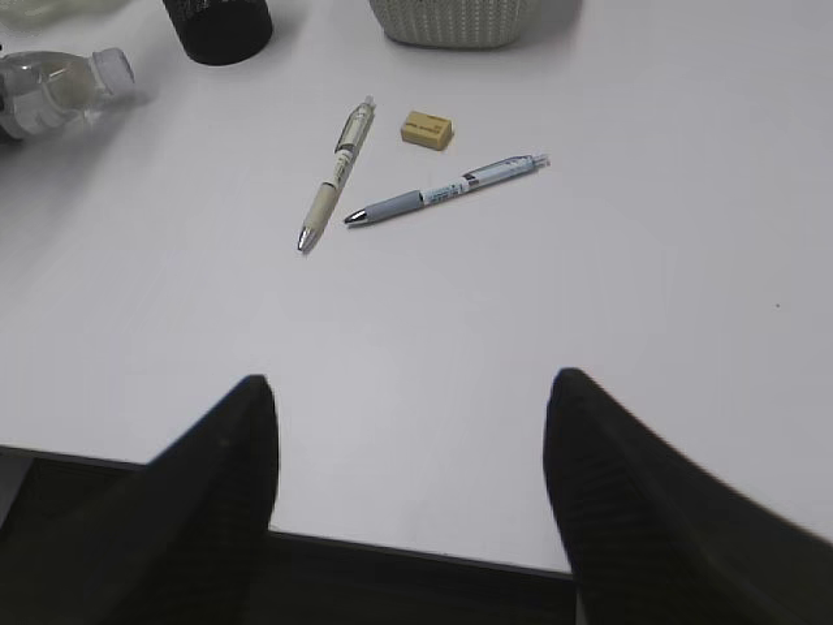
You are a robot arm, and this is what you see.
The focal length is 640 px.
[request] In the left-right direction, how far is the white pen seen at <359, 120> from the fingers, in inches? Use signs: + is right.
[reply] -1.2
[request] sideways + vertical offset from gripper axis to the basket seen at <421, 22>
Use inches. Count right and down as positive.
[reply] 0.6, -2.2
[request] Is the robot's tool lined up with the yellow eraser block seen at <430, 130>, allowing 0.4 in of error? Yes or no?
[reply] No
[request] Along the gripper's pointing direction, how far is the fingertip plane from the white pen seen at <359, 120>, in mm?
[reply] 376
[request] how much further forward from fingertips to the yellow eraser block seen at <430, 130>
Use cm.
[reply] 35.3
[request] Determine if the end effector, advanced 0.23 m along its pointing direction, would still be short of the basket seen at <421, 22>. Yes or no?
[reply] Yes
